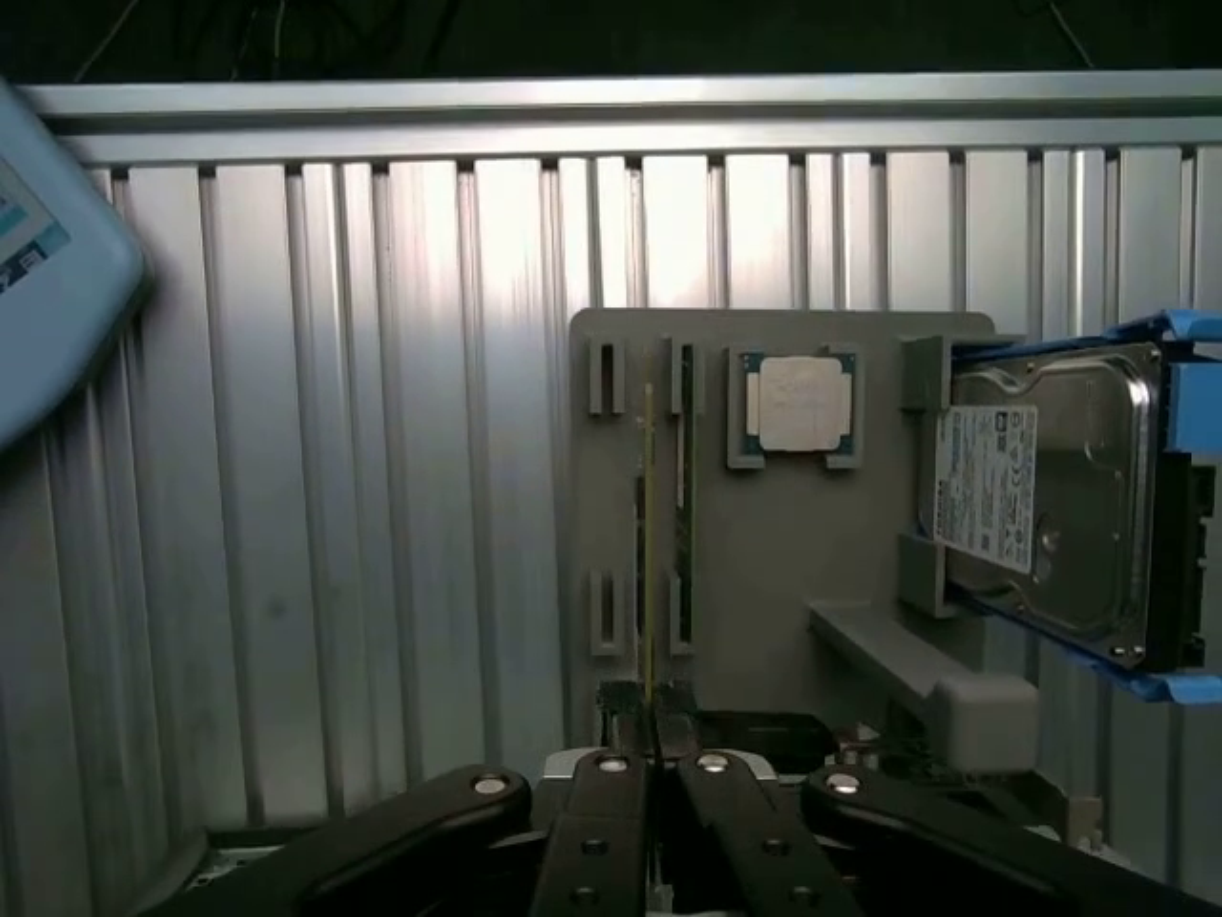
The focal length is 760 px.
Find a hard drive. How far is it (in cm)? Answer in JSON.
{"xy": [1066, 511], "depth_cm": 25.2}
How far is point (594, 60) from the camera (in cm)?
110.4
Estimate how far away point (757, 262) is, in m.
0.363
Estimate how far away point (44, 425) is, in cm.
34.9
